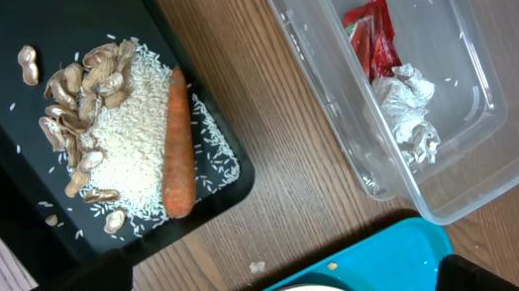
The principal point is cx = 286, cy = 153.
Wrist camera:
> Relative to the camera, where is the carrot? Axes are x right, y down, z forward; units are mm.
-88, 17, 265
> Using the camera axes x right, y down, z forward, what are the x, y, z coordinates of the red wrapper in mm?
73, -122, 290
